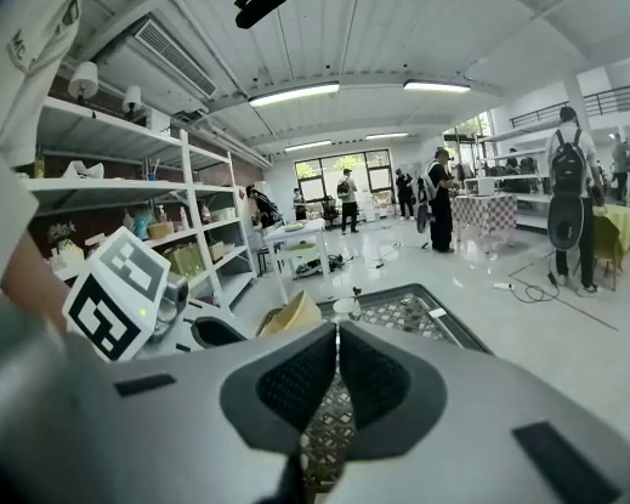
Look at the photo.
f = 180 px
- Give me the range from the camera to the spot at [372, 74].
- 6.2 feet
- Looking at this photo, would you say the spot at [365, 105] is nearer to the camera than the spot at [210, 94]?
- No
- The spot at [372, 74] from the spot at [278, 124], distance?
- 7.5 feet
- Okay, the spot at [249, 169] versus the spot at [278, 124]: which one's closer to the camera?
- The spot at [278, 124]
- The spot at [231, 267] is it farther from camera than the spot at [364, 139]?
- No
